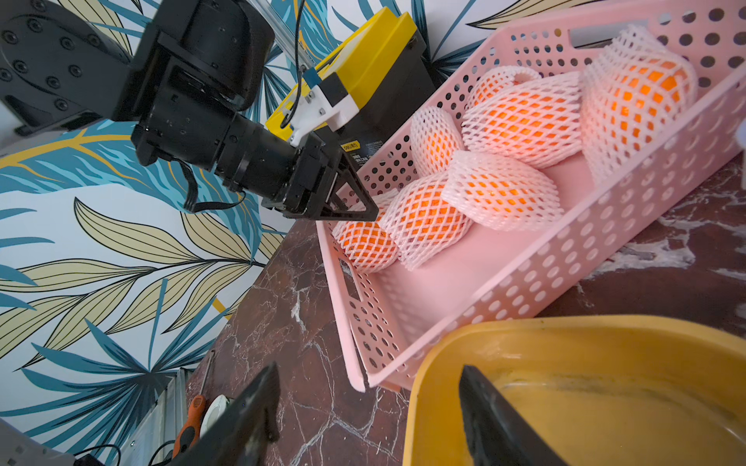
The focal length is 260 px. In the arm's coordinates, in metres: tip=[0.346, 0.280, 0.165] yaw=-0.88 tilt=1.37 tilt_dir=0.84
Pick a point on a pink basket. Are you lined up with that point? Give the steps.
Pink basket: pixel (498, 277)
Going straight down, the gripper lands at: (503, 460)
Gap right in the image ≈ 0.049 m
Gap up in the image ≈ 0.066 m
Image right, in the arm's axes = (cos(yaw), sin(yaw)) = (cos(-0.88), sin(-0.88)) = (0.637, -0.771)
Image up, in the arm's axes = (-sin(yaw), cos(yaw)) = (0.771, 0.637)
Move = gap right × image right + gap up × image up = 0.049 × (0.637, -0.771) + 0.066 × (0.771, 0.637) = (0.082, 0.004) m
Goal = tip + move = (0.346, 0.280) + (0.082, 0.004) = (0.428, 0.284) m
Length of the move = √(0.082² + 0.004²) = 0.082 m
Lined up (within 0.02 m)? 0.082 ≥ 0.02, so no
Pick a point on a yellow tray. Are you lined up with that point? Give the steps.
Yellow tray: pixel (628, 389)
Going straight down, the gripper lands at: (503, 460)
Gap right in the image ≈ 0.083 m
Gap up in the image ≈ 0.021 m
Image right, in the arm's axes = (cos(yaw), sin(yaw)) = (cos(-0.88), sin(-0.88)) = (0.637, -0.771)
Image up, in the arm's axes = (-sin(yaw), cos(yaw)) = (0.771, 0.637)
Move = gap right × image right + gap up × image up = 0.083 × (0.637, -0.771) + 0.021 × (0.771, 0.637) = (0.069, -0.051) m
Goal = tip + move = (0.346, 0.280) + (0.069, -0.051) = (0.415, 0.229) m
Length of the move = √(0.069² + (-0.051)²) = 0.086 m
Lined up (within 0.02 m)? 0.086 ≥ 0.02, so no
